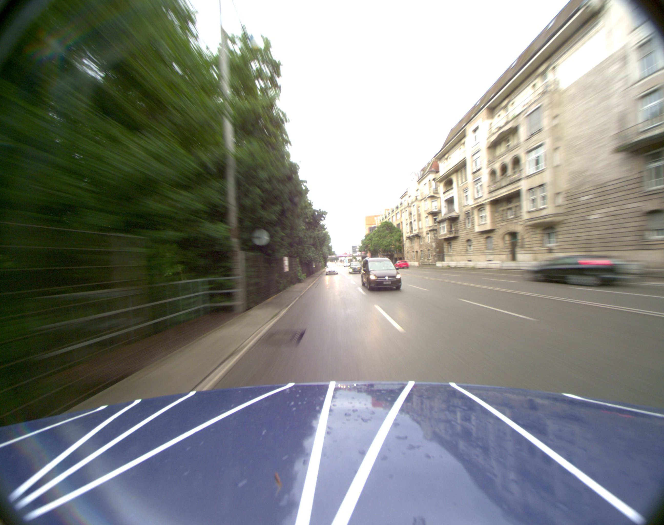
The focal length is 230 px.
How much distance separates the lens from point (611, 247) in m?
16.3

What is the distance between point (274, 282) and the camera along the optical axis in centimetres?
1100

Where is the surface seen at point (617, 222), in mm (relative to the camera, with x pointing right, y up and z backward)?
(19293, 2861, -15831)

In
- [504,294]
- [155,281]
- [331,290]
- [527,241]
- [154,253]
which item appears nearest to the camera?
[154,253]

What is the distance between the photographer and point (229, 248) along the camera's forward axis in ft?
24.6

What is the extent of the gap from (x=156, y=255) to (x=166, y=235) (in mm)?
917

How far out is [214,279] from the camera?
26.4ft

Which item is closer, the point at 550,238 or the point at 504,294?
the point at 504,294

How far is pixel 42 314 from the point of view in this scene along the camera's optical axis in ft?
11.1

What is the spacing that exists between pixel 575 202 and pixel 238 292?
2552 cm

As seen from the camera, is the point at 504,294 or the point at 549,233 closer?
the point at 504,294

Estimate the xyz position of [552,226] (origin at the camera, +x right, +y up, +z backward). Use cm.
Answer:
(1929, 340, -2049)

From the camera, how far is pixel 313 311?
8.17 meters

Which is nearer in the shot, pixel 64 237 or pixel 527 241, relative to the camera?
pixel 64 237

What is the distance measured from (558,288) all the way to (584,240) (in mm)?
11622

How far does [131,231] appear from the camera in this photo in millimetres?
4513

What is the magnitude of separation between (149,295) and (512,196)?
3142 centimetres

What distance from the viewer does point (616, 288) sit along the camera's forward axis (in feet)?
30.1

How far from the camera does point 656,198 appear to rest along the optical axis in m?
13.9

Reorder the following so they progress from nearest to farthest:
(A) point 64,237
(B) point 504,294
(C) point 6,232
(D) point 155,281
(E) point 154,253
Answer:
1. (C) point 6,232
2. (A) point 64,237
3. (E) point 154,253
4. (D) point 155,281
5. (B) point 504,294

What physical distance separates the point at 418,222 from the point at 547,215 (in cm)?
3021

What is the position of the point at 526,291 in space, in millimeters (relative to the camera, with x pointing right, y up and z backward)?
(8730, -1171, -10548)

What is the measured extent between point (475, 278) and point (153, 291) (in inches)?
747
